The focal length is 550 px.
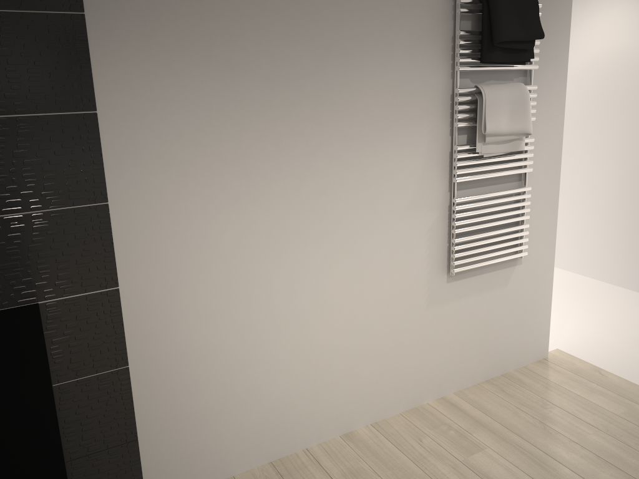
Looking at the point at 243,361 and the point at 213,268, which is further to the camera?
the point at 243,361

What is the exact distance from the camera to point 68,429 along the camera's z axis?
1.80m

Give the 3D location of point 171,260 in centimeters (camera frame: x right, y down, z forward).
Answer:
(-50, 13, 187)

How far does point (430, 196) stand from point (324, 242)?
21.2 inches

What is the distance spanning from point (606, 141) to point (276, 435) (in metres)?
3.11

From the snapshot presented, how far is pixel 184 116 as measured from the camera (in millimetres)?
1794

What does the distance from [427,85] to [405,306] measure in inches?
37.2

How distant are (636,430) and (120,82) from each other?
2.44 metres

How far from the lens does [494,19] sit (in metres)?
2.20

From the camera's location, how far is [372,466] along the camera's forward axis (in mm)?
2171

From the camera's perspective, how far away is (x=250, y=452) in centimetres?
216

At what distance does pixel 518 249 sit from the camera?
264 centimetres

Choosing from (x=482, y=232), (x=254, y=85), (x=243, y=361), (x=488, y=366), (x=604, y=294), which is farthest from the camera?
(x=604, y=294)

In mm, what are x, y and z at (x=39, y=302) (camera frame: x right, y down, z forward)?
(-853, 247, 1686)

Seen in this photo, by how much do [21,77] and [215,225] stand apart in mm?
732

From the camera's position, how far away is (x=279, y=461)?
2220mm

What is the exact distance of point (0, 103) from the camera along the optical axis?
1537 mm

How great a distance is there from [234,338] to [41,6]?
1.23m

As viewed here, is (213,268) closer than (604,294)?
Yes

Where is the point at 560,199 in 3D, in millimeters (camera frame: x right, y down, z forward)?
(1871, -167, 4303)

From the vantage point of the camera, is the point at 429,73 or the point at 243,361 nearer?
the point at 243,361

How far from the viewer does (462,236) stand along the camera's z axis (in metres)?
2.50

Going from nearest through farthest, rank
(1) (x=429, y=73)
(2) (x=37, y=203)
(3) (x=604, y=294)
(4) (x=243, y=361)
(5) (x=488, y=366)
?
(2) (x=37, y=203), (4) (x=243, y=361), (1) (x=429, y=73), (5) (x=488, y=366), (3) (x=604, y=294)
